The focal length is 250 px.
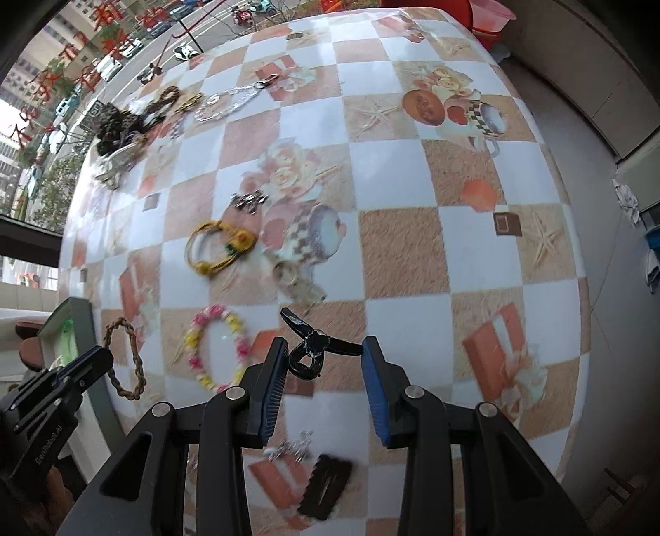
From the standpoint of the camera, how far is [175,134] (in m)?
0.24

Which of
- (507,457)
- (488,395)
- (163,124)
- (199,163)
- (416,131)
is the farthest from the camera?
(163,124)

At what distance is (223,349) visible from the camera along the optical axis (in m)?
0.19

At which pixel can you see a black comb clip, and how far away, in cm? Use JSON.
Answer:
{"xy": [326, 487], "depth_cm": 15.6}

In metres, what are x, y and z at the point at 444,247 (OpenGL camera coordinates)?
(0.088, 0.024, -0.168)

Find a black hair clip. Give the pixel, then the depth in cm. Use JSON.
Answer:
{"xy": [314, 351], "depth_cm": 11.3}

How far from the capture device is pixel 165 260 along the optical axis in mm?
214

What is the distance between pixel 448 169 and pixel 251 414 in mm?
209

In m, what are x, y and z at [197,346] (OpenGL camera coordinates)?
(-0.109, -0.056, -0.195)

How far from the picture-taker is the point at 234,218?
204mm

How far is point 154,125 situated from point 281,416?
0.40 m

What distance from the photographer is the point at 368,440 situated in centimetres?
16.1

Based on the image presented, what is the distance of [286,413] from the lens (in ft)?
0.57

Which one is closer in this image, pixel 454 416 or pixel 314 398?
pixel 454 416

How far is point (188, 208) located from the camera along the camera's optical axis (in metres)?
0.22

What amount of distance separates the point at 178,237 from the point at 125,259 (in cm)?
9.2

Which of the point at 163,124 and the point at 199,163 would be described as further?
the point at 163,124

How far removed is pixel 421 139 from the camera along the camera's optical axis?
0.18 metres

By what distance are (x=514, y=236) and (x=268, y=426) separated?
0.20 meters
